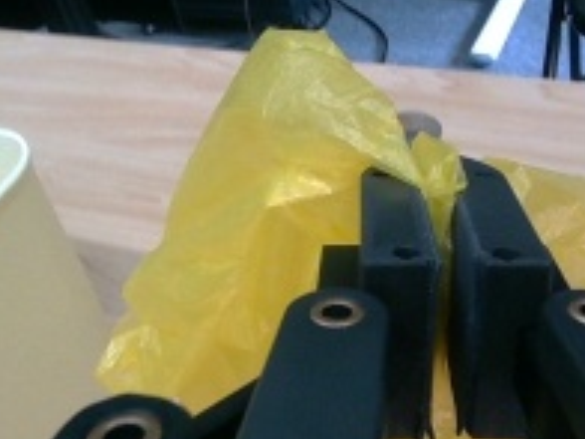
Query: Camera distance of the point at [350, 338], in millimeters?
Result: around 68 mm
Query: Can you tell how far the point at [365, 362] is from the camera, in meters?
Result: around 0.064 m
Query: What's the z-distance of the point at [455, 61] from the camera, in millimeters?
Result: around 1615 mm
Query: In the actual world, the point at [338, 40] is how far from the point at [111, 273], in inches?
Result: around 60.0 in
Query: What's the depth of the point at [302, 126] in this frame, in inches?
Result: around 4.8 in
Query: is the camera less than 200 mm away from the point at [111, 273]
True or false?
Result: false
